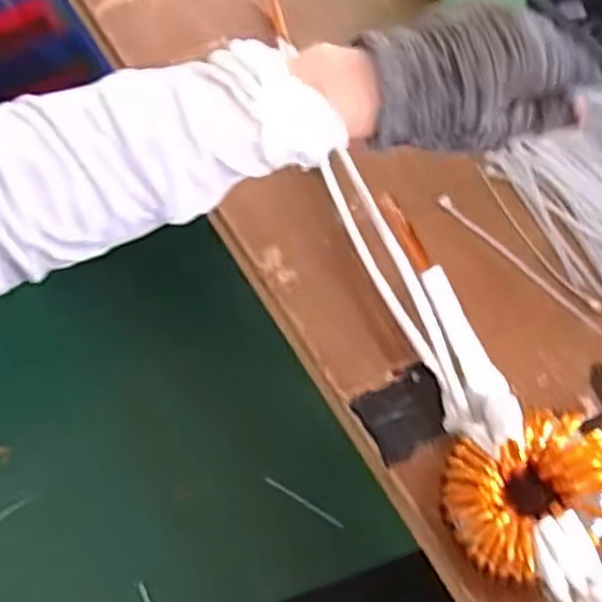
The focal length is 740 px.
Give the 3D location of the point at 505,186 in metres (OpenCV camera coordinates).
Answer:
(0.146, -0.081, 0.508)

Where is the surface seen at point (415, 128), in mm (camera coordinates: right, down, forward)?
(57, -84, 356)

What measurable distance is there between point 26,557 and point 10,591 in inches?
2.08

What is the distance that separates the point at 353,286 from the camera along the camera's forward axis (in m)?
0.496

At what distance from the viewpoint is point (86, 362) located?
4.541ft

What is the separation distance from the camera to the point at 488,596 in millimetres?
363

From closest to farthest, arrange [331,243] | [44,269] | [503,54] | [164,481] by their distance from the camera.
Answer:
[503,54] < [44,269] < [331,243] < [164,481]

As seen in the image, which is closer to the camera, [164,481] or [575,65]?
[575,65]

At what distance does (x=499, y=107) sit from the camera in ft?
1.143

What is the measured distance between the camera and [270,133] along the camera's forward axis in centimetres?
34.6

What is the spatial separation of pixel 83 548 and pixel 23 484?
0.479ft

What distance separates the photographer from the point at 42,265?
38.3cm

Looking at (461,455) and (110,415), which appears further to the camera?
(110,415)

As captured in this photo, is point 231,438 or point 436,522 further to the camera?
point 231,438

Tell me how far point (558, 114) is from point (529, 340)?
13.9 centimetres

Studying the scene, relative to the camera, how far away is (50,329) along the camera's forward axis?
4.569ft

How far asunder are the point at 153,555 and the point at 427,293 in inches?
39.98

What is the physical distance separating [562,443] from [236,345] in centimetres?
102.5

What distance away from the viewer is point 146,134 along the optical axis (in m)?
0.347

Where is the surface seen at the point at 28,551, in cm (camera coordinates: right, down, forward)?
(-42.1, 40.1, 129.5)

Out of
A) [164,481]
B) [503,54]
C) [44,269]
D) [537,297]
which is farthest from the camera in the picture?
[164,481]

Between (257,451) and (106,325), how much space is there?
1.140 feet

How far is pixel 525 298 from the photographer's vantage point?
0.453 meters
